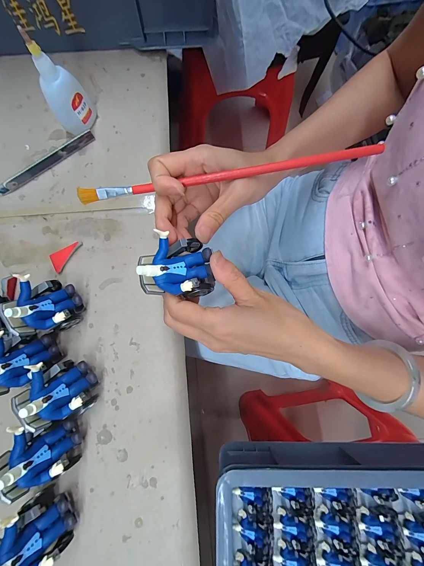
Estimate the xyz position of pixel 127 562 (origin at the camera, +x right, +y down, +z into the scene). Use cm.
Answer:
(-7.4, 24.7, 23.2)

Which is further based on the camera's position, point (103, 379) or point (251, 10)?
point (251, 10)

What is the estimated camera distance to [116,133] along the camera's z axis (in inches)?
12.57

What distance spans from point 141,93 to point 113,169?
0.354 feet

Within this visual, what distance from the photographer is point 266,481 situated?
33.9 cm

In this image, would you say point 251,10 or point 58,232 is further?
point 251,10

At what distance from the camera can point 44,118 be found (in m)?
0.32

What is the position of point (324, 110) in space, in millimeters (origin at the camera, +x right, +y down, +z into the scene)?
(122, -186, 284)

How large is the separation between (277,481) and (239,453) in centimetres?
11.0

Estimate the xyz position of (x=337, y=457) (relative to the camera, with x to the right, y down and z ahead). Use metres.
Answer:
(0.205, 0.286, 0.431)

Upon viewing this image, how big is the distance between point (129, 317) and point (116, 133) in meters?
0.22

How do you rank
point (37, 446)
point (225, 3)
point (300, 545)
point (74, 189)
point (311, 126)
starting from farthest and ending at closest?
1. point (225, 3)
2. point (300, 545)
3. point (74, 189)
4. point (311, 126)
5. point (37, 446)

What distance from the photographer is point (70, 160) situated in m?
0.31

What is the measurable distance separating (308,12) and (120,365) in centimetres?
68.0

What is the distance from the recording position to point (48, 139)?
319 mm

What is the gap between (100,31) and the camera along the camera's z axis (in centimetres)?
32.5

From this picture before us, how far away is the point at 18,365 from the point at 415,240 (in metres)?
0.36

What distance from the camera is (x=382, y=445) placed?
44.3cm

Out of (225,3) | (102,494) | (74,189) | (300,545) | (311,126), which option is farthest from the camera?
(225,3)

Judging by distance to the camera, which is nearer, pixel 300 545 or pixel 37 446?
pixel 37 446

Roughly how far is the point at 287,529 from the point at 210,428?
55.4cm

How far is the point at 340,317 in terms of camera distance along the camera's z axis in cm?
33.9

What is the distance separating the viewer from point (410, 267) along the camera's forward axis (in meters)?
0.25
